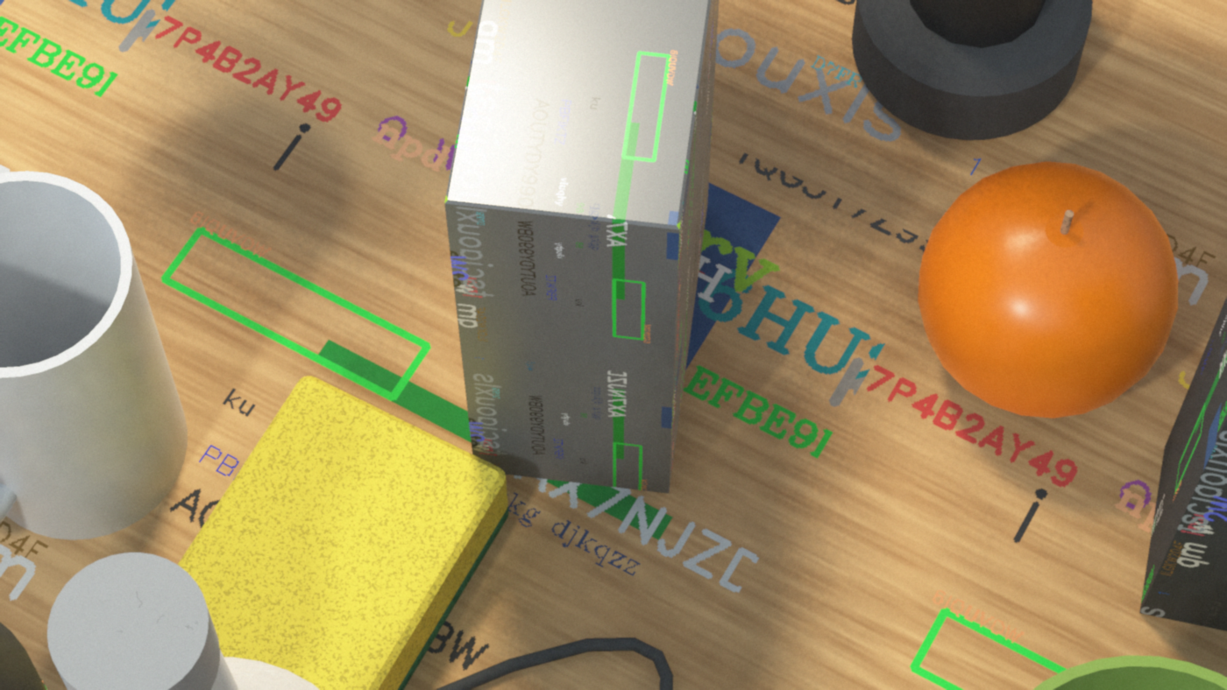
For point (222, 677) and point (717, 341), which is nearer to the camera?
point (222, 677)

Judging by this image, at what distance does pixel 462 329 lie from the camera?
773mm

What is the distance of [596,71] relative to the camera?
28.70 inches

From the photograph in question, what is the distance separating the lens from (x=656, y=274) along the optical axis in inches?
28.75

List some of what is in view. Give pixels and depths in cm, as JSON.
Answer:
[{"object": "box", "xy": [581, 232], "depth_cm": 71.5}]

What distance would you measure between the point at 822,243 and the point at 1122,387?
11.7 centimetres

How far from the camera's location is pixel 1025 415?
2.762 feet

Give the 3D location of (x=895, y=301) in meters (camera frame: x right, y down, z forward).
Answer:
(0.091, -0.014, 0.886)

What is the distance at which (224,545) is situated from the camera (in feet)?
2.672

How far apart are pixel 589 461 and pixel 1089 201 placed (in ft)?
0.558

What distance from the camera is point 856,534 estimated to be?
2.783ft

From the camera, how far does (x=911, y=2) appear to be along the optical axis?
0.895 metres

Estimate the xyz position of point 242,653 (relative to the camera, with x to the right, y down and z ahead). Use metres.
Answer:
(-0.108, 0.090, 0.799)

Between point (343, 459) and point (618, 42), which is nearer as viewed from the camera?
point (618, 42)

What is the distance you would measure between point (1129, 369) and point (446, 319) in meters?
0.217

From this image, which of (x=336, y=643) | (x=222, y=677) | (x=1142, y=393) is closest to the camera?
(x=222, y=677)

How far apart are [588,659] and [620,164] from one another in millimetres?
182

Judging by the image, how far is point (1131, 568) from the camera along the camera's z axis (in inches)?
33.18
